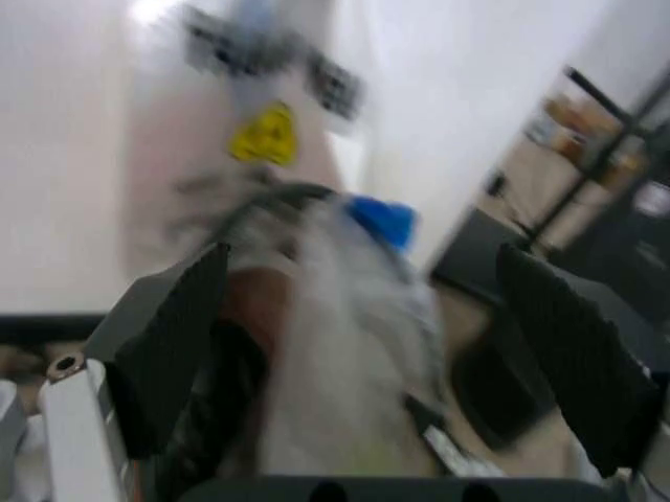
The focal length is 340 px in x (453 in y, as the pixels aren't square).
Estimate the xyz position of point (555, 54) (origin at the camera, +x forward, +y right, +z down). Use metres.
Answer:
(0.518, 0.343, -0.228)

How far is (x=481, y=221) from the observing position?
1.362 m

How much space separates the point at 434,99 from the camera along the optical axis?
49.1cm

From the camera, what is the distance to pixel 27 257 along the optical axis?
422 mm

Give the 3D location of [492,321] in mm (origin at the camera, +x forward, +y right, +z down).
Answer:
(1106, 523, 169)

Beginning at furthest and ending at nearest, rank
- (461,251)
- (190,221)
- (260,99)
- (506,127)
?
(461,251) > (506,127) > (190,221) > (260,99)

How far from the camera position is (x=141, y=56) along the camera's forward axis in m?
0.339

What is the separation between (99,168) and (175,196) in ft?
0.270

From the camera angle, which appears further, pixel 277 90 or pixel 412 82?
pixel 412 82

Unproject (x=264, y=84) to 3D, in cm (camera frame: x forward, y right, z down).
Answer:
(36.0, -7.2, -13.4)

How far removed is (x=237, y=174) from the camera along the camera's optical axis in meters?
0.430

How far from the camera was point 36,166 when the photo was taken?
36.6 cm

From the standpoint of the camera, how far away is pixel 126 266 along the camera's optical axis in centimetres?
47.6

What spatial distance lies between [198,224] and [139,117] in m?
0.121

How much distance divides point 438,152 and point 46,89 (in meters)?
0.504

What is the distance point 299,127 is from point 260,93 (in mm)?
70

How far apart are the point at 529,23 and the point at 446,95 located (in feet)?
0.425

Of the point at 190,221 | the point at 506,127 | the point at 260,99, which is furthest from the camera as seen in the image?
the point at 506,127

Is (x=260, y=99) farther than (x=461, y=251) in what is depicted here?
No

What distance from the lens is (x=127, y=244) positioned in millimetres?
456

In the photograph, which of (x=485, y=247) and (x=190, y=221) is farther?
(x=485, y=247)

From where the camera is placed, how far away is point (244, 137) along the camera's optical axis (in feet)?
1.324

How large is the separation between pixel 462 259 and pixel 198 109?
1.023 m
